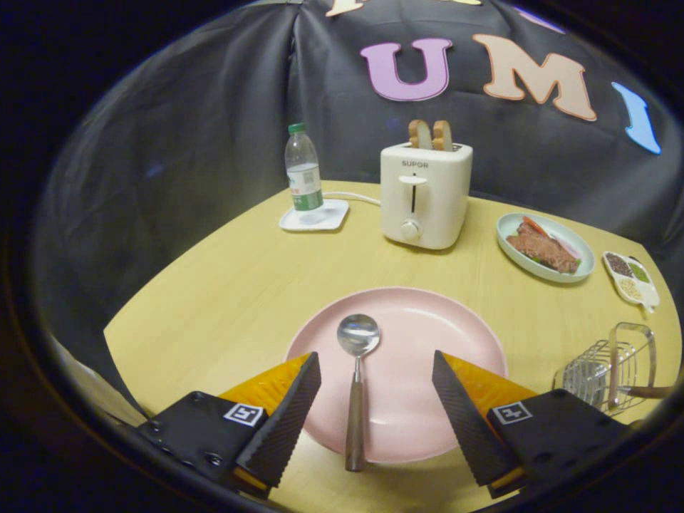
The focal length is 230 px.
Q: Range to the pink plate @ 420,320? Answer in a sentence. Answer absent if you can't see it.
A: The distance between the lens and the pink plate @ 420,320 is 23.2 cm.
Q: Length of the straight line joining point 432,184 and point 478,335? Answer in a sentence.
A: The distance of point 432,184 from point 478,335 is about 22.0 cm.
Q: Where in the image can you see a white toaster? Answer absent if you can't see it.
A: 425,194
